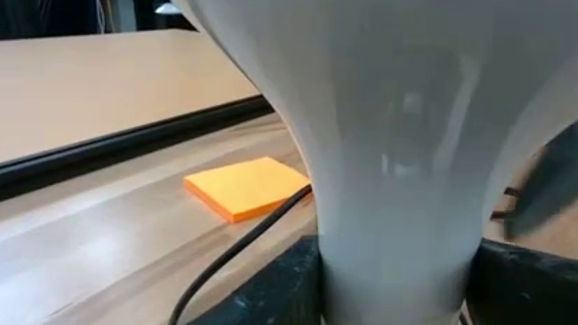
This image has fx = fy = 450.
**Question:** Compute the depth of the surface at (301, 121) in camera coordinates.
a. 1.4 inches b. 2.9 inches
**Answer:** b.

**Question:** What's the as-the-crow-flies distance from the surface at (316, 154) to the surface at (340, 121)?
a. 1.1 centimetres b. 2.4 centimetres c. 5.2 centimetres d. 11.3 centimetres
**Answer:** a.

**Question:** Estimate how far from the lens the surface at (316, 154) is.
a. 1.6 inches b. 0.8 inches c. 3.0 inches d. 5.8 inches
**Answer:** c.

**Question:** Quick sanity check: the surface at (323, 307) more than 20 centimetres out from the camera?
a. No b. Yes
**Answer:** a.

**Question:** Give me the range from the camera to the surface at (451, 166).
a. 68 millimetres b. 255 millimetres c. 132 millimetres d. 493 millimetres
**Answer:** a.

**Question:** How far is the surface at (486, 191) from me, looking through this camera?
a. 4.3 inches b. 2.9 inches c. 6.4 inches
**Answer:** b.

